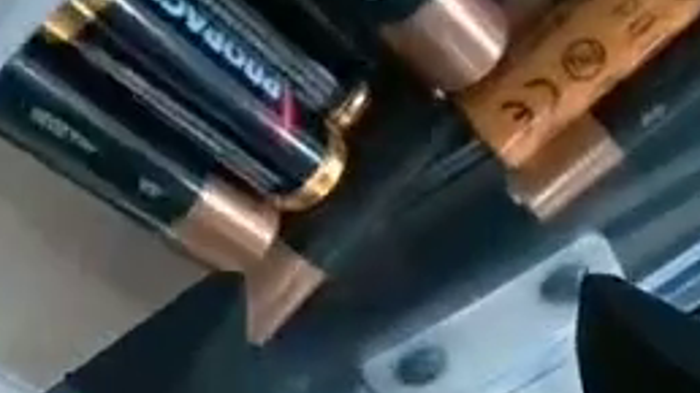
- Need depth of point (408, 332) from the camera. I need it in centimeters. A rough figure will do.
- 16 centimeters
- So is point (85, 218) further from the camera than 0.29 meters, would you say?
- no
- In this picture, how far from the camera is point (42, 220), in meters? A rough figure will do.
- 0.15 meters
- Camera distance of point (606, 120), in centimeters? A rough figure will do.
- 12 centimeters
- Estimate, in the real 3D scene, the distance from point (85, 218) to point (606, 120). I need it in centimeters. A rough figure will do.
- 9 centimeters
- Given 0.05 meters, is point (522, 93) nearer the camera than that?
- no
